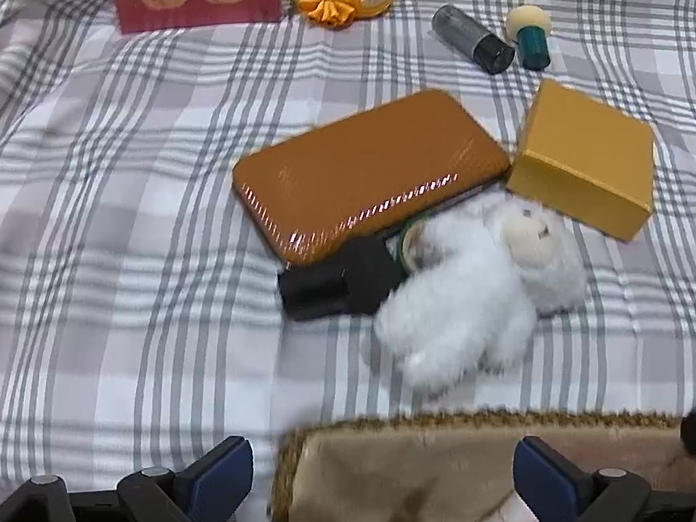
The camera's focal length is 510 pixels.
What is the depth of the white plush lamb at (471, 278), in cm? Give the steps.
Physical size ~ 7.8 cm
Edges: (444, 212), (508, 368)
Size in pixels = sqrt((508 - 444)**2 + (368 - 212)**2) = 169 px
Depth = focal length * physical size / size in pixels = 510 * 7.8 / 169 = 23.5 cm
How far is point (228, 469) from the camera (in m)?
0.118
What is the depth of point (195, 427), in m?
0.219
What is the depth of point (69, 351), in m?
0.226
